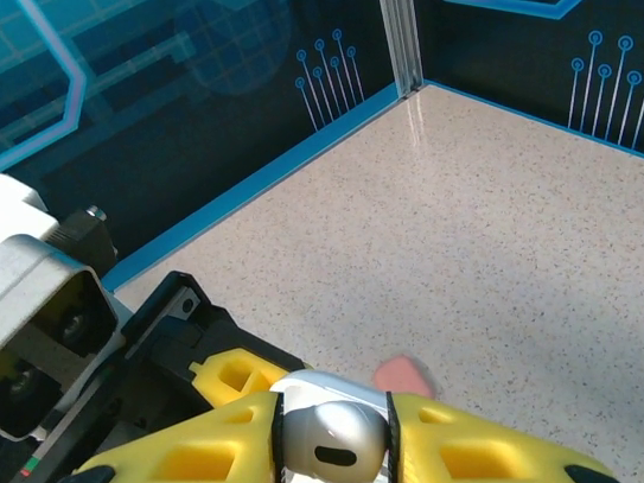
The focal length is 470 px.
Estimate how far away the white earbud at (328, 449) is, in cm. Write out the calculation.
Actual size: about 1.5 cm
Endpoints: (315, 478), (352, 402)
Apparent size = sqrt((352 - 315)^2 + (478 - 402)^2) = 85 px
Depth = focal length * actual size / apparent size = 470 * 1.5 / 85 = 8.3 cm
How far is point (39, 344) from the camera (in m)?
0.114
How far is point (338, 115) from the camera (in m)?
0.852
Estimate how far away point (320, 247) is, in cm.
62.0
